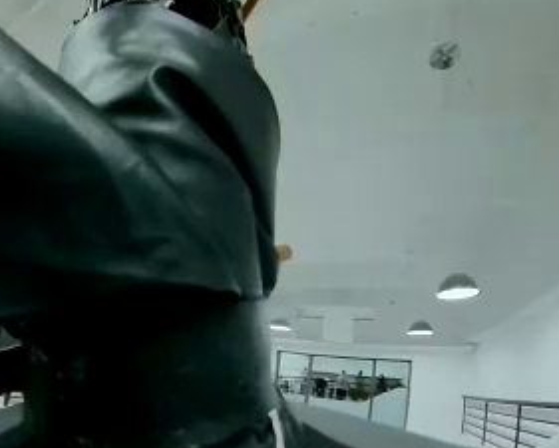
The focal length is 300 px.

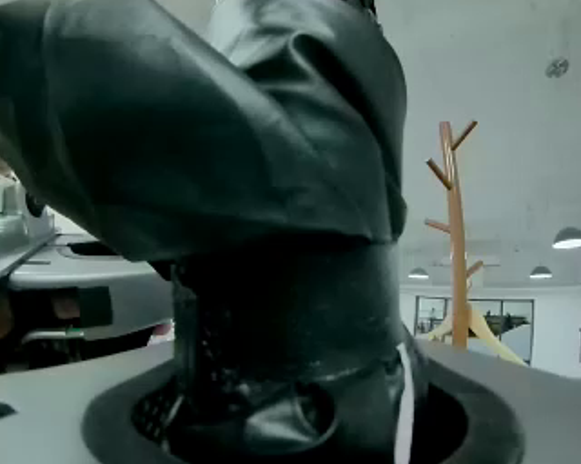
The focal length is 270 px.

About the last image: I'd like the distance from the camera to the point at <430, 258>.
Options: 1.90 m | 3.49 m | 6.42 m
6.42 m
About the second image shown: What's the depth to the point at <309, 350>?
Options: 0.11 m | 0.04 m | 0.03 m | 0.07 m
0.07 m
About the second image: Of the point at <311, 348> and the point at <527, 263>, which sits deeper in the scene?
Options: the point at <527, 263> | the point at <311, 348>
the point at <527, 263>
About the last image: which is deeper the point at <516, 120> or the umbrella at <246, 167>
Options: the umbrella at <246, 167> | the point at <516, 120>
the point at <516, 120>
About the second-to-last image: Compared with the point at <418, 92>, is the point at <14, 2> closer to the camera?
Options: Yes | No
Yes
